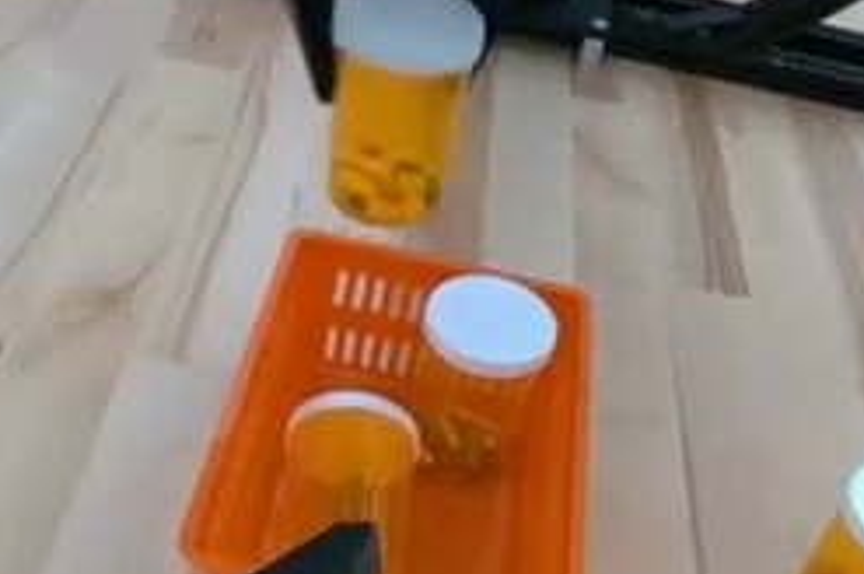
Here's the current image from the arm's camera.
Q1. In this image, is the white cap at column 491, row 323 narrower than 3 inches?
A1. Yep.

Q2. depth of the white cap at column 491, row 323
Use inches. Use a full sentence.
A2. Along the camera's viewing axis, the white cap at column 491, row 323 is 15.2 inches out.

